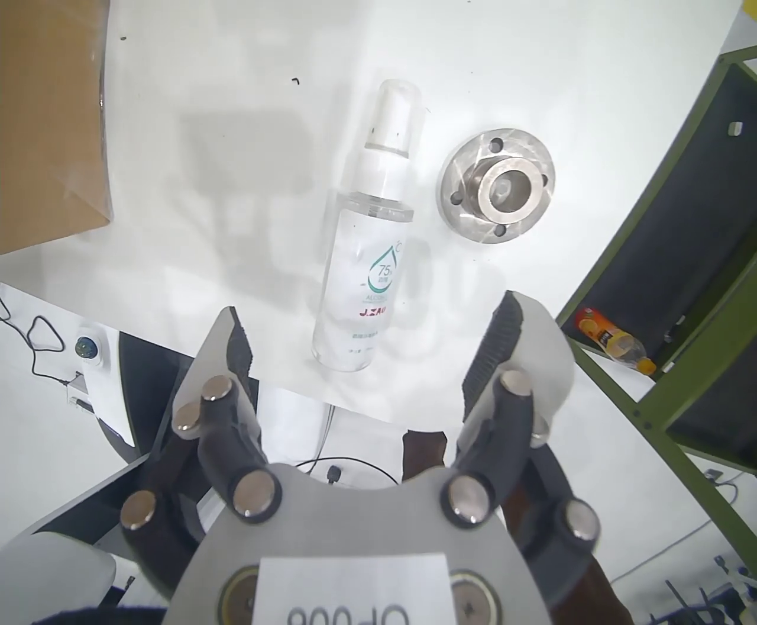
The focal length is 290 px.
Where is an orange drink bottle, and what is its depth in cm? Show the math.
Location: (615, 342)
Edges: (576, 314), (655, 371)
Size in the image = sqrt((655 - 576)^2 + (371 - 314)^2) = 97 px
Physical size: about 20.1 cm
Distance from the camera = focal length * physical size / size in the image = 290 * 20.1 / 97 = 60.1 cm
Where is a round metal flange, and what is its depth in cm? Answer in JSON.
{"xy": [495, 185], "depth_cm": 14.4}
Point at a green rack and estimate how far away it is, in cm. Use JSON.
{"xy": [669, 285], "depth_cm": 64.1}
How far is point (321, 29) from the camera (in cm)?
12.9
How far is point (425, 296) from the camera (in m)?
0.179
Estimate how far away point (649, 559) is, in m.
1.231
